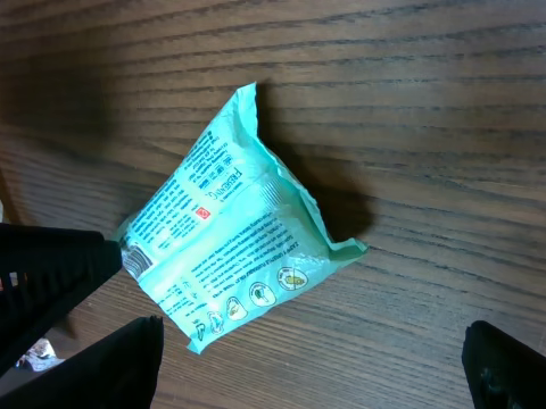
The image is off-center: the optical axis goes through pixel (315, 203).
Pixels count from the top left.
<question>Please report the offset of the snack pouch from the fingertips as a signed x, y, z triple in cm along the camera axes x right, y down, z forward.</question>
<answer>[-3.6, -1.7, 5.8]</answer>
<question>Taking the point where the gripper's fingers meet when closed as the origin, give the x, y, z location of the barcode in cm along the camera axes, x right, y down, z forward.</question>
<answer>[-8.7, -0.5, 8.5]</answer>
